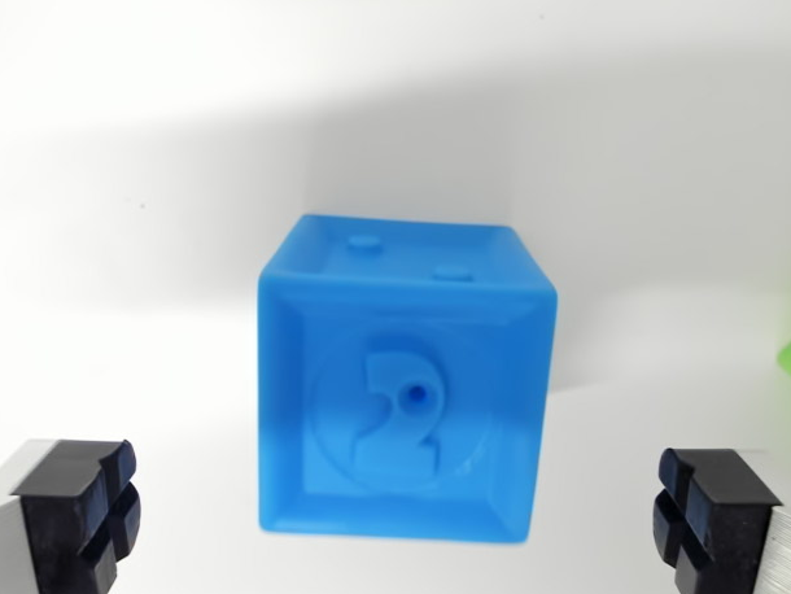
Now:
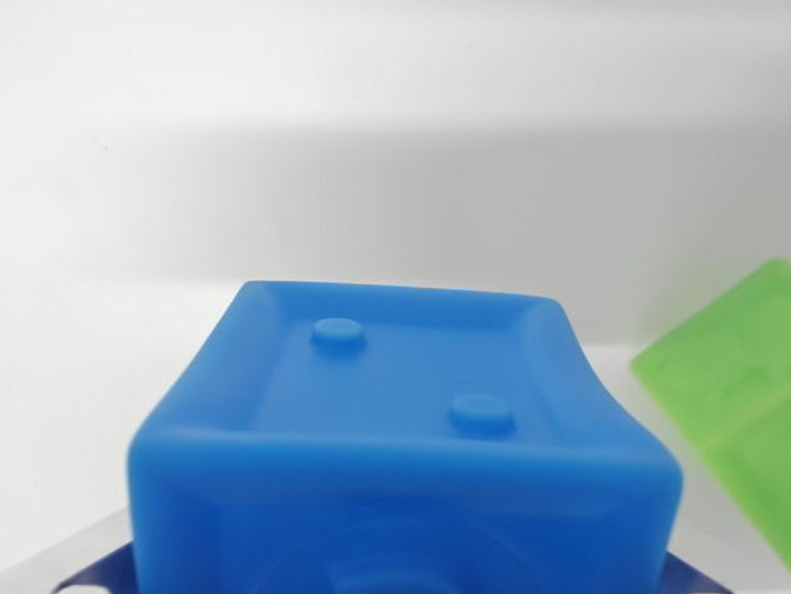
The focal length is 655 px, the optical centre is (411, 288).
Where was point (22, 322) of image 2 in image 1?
[76, 409]
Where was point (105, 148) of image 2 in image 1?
[137, 205]
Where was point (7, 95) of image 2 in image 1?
[19, 163]
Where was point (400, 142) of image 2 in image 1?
[467, 144]
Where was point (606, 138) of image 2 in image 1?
[710, 99]
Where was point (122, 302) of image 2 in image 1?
[181, 372]
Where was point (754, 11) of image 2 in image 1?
out of view
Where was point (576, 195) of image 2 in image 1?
[681, 172]
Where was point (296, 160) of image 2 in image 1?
[351, 184]
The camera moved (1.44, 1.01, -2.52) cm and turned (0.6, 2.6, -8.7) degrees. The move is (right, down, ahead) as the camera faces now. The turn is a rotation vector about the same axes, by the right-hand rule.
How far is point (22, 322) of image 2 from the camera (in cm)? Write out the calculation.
Match in image 1: (76, 409)
Lens distortion: small
With the camera's turn undone = (76, 409) rotated by (-0.6, -2.6, 8.7) degrees = (22, 363)
Disparity in y = 363 - 322 = 41 px
Pixels from centre = 363 - 288 = 75 px
Depth = (focal length * move down - pixels from centre * move ahead) / disparity = (655 * 1.01 - 75 * (-2.52)) / 41 = (661.55 - (-189)) / 41 = 850.55 / 41 = 20.7 cm
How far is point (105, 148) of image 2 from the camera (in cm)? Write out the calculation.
Match in image 1: (137, 205)
Lens distortion: small
With the camera's turn undone = (137, 205) rotated by (-0.6, -2.6, 8.7) degrees = (118, 167)
Disparity in y = 167 - 148 = 19 px
Pixels from centre = 167 - 288 = -121 px
Depth = (focal length * move down - pixels from centre * move ahead) / disparity = (655 * 1.01 - (-121) * (-2.52)) / 19 = (661.55 - 304.92) / 19 = 356.63 / 19 = 18.8 cm
